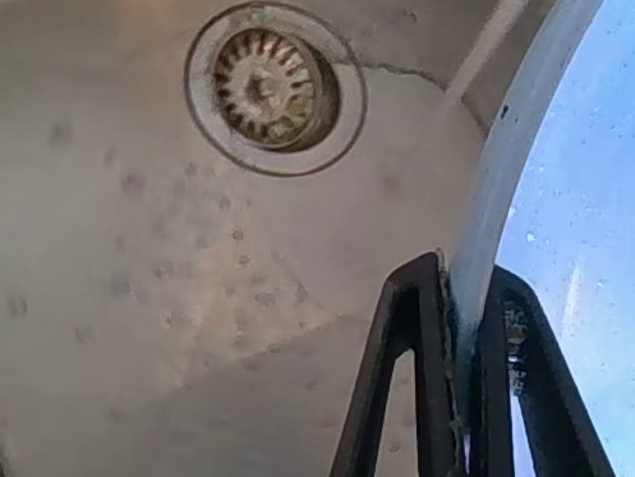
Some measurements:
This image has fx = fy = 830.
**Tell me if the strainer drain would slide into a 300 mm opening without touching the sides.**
Yes.

